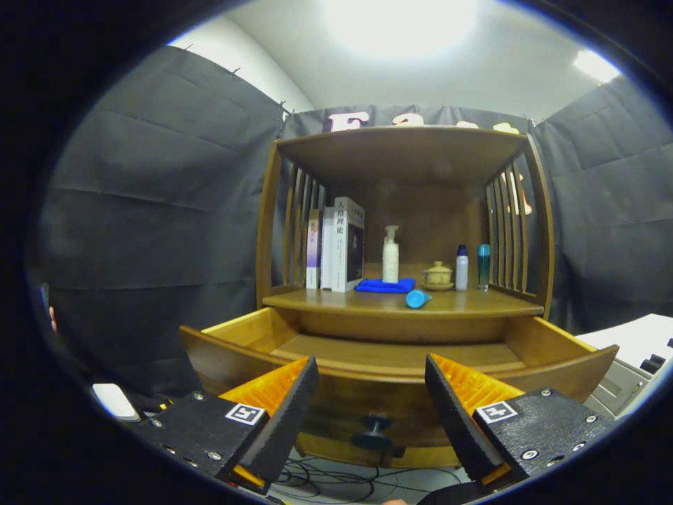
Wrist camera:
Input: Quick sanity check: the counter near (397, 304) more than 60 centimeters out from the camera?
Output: no
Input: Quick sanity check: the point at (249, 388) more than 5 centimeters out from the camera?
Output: yes
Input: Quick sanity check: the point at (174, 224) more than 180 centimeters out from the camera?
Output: no
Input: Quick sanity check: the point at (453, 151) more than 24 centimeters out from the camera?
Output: yes
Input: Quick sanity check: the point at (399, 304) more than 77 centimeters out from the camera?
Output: no
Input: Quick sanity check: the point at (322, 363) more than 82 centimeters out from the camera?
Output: no
